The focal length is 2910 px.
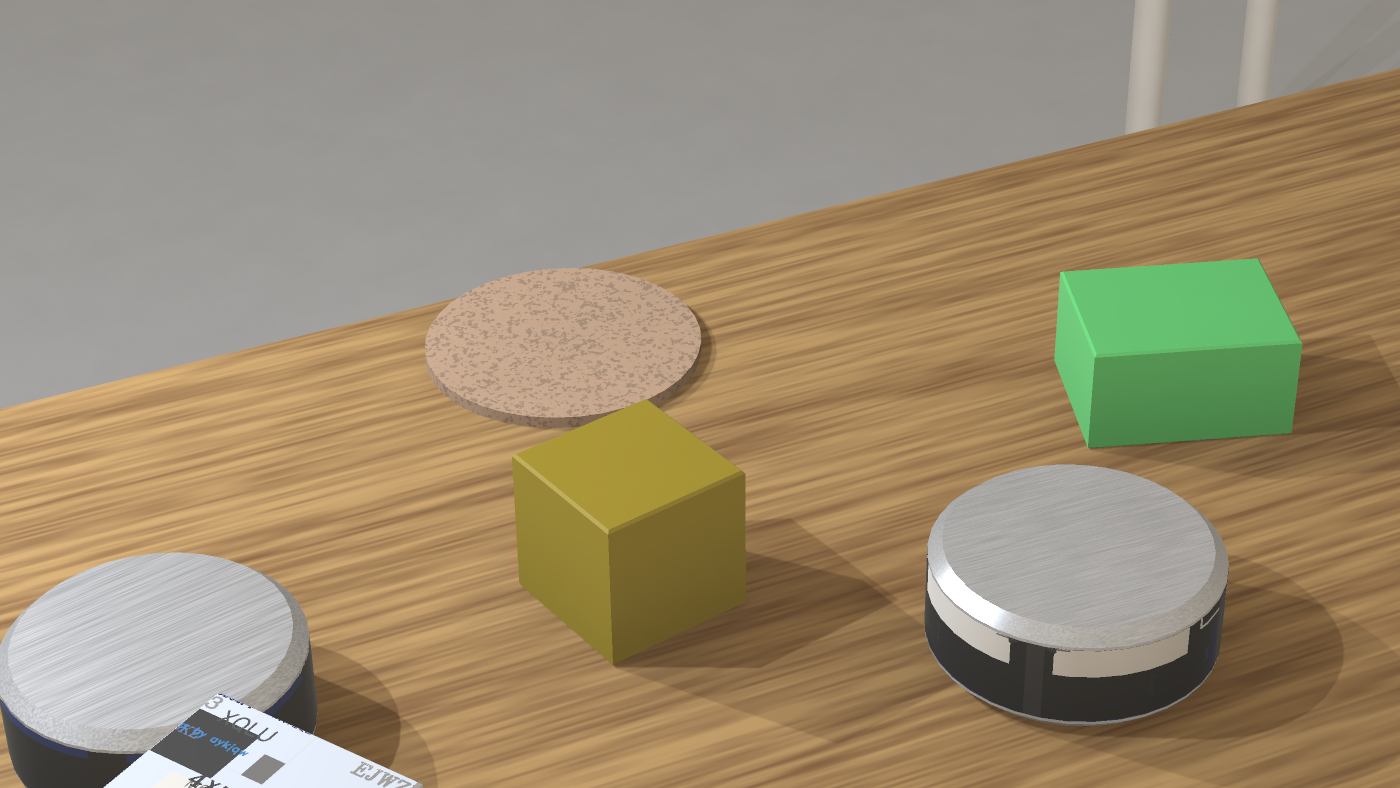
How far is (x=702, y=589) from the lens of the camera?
84.3cm

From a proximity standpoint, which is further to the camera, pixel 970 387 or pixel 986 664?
pixel 970 387

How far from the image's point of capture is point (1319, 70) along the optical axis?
2.82 metres

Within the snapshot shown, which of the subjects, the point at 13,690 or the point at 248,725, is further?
the point at 13,690

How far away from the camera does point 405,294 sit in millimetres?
2500

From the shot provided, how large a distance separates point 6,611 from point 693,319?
25.3 cm

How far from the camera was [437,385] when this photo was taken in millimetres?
956

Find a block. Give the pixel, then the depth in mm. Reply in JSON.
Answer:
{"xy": [630, 529], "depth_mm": 813}

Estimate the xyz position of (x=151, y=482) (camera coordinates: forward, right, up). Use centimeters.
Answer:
(91.3, -17.2, -2.8)

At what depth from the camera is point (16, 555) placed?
88.3cm

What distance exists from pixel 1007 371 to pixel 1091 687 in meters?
0.18

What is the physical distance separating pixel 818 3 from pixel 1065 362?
2.05m

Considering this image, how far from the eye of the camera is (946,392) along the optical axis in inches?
37.40

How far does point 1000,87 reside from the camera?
280.1 cm

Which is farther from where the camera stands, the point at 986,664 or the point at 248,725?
the point at 986,664

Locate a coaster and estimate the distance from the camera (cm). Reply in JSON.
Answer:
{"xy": [562, 346], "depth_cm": 96.8}

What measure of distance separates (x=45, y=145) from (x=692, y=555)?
2011 mm

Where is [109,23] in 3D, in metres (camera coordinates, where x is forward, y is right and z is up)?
(2.939, -0.597, 0.375)

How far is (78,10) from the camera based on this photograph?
296.4cm
